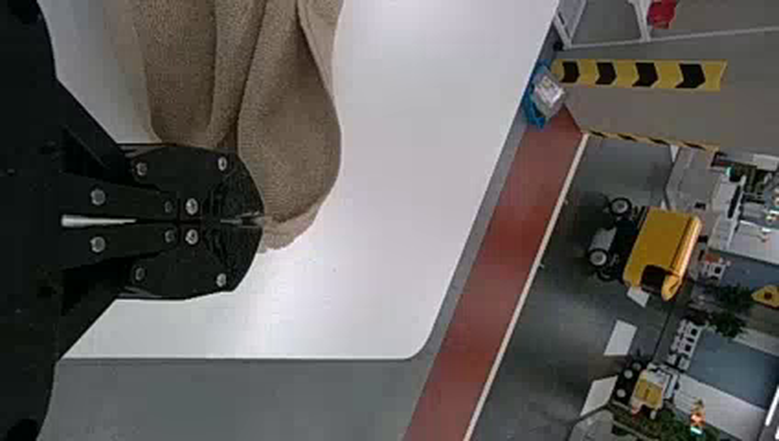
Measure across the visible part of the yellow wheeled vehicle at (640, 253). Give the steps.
Real size ≈ 73.3 cm
Opposite edges: (630, 285), (655, 208)
Size in the image = √((655 - 630)² + (285 - 208)²) = 81 px
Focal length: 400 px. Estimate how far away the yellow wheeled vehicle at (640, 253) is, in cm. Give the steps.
Distance = focal length · real size / size in the image = 400 · 73.3 / 81 = 362.0 cm
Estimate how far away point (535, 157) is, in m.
2.451
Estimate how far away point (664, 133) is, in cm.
238.7
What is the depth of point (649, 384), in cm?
711.0
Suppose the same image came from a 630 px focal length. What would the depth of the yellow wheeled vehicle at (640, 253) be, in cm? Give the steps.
Distance = focal length · real size / size in the image = 630 · 73.3 / 81 = 570.1 cm
